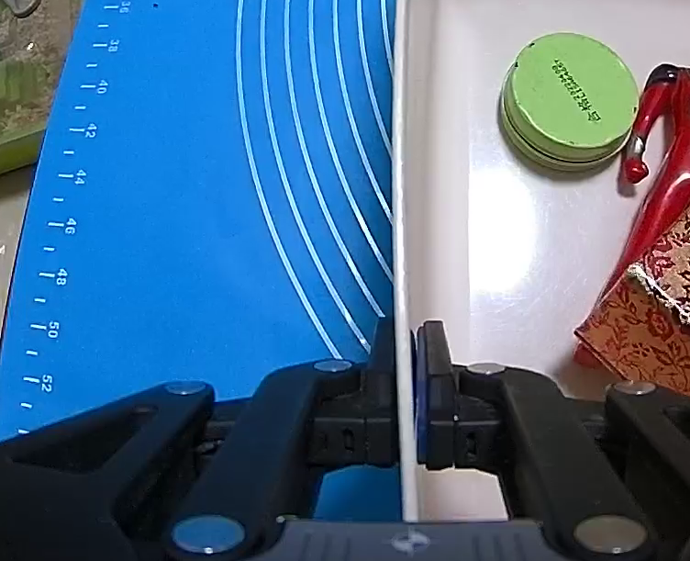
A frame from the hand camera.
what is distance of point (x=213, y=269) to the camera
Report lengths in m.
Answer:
Roughly 0.236m.
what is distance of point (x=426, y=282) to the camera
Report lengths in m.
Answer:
Roughly 0.217m.
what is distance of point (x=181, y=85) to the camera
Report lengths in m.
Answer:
Roughly 0.255m.
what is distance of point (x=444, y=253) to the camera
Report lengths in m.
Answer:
Roughly 0.225m.
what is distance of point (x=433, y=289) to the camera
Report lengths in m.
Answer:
Roughly 0.219m.
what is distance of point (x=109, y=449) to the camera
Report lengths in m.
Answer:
Roughly 0.081m.
